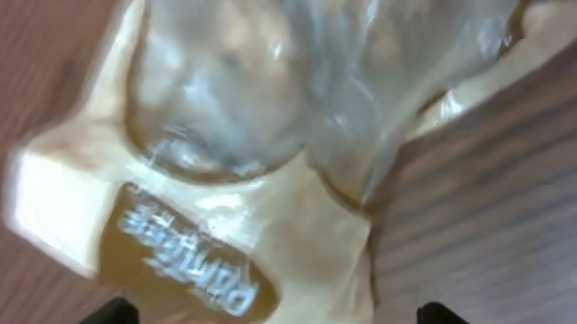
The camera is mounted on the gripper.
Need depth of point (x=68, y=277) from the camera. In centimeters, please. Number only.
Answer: 23.6
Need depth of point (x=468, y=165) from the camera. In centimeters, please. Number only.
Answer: 13.9
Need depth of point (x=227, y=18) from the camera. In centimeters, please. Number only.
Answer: 12.9
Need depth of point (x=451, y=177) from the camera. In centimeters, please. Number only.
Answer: 14.2
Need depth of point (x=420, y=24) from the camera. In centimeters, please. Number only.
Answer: 11.4
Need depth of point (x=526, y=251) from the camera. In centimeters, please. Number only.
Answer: 14.2
